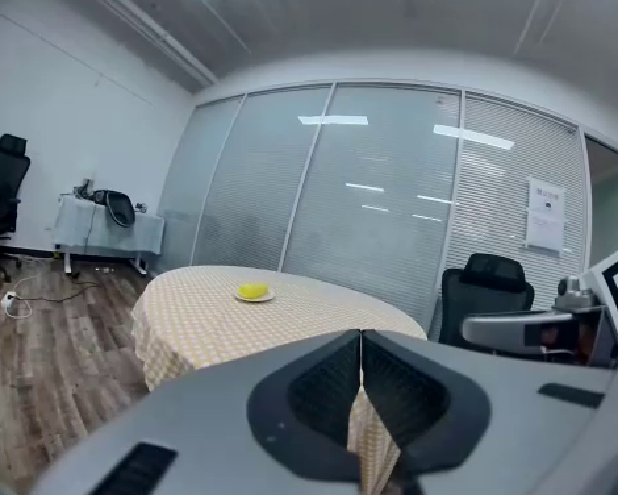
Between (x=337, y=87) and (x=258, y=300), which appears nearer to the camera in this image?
(x=258, y=300)

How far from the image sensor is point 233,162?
72.62 inches

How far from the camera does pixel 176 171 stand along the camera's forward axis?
2305mm

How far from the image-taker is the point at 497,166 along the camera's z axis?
2.864 feet

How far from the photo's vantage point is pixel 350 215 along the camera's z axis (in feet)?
4.298

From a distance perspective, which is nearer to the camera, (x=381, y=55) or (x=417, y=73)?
(x=417, y=73)

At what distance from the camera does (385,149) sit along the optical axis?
1226 mm

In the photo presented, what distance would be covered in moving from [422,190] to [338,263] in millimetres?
750

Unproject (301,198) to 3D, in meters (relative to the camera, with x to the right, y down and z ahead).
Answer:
(-0.061, -0.371, 1.486)

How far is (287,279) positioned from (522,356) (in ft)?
3.353

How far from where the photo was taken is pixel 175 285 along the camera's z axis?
60.9 cm

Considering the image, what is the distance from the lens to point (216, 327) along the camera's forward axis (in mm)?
438

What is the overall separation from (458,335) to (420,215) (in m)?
0.743

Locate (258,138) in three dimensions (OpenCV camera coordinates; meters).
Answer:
(-0.509, -1.005, 1.740)

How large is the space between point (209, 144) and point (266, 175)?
104.2 centimetres

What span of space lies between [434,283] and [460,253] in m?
0.252

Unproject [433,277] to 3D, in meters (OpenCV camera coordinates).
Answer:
(0.747, 0.193, 1.049)

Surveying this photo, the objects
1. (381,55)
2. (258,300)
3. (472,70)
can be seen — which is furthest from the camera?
(381,55)

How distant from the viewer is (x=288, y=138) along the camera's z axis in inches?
62.56

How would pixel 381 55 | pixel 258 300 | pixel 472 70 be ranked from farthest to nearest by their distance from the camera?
1. pixel 381 55
2. pixel 472 70
3. pixel 258 300

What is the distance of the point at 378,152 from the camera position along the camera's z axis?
1.250 metres

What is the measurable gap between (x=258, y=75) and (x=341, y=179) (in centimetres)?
180.9

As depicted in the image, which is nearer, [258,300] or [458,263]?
[258,300]
